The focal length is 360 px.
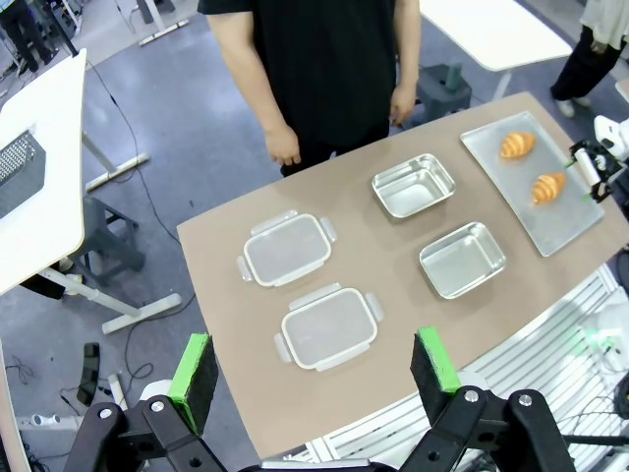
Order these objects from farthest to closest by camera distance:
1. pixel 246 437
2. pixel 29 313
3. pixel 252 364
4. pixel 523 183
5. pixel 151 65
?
pixel 151 65
pixel 29 313
pixel 246 437
pixel 523 183
pixel 252 364

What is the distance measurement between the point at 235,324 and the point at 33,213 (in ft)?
2.754

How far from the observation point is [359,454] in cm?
74.9

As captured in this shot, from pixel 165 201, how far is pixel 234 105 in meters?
0.782

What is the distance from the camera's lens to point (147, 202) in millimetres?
1960

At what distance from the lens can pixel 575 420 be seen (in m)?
0.717

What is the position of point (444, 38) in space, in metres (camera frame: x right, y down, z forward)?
(1.034, -1.604, 2.382)

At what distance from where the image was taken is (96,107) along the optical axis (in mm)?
2359

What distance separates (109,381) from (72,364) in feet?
1.037

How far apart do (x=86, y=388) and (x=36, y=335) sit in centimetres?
55.8

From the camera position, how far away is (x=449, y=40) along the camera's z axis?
236.7cm

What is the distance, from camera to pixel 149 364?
5.240ft

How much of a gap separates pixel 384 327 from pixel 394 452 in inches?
12.96

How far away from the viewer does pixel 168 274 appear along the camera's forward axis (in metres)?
1.777

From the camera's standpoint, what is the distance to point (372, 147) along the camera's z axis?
922 millimetres

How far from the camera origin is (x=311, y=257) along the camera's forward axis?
80.9 centimetres

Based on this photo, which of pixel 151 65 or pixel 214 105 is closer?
pixel 214 105

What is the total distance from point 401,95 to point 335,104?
0.217m

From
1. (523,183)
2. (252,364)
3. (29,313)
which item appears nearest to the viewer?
(252,364)

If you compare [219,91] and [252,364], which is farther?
[219,91]

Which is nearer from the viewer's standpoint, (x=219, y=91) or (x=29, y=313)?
(x=29, y=313)

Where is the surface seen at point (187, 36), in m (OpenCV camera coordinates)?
(-1.103, -1.774, 2.610)

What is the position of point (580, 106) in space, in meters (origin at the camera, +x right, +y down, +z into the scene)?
(2.064, -1.044, 2.075)
